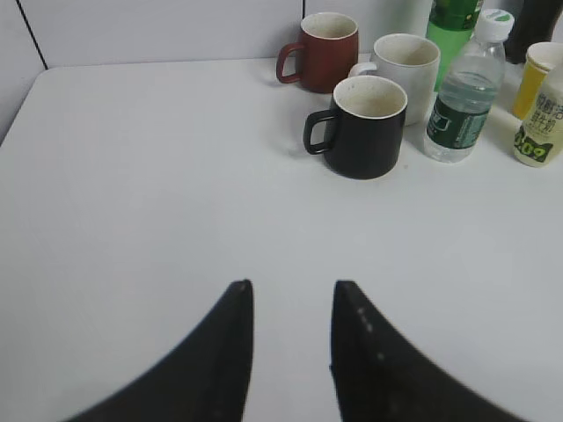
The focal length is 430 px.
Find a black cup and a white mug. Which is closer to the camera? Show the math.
Black cup: pixel (362, 127), depth ≈ 45.1 cm
White mug: pixel (405, 71), depth ≈ 51.8 cm
Depths: 45.1 < 51.8
Closer: black cup
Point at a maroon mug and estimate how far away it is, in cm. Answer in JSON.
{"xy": [321, 48], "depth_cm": 57.3}
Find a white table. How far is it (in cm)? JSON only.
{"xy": [133, 194], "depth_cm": 48.1}
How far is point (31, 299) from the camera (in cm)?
39.1
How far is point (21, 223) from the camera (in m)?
0.45
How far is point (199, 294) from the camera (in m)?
0.40
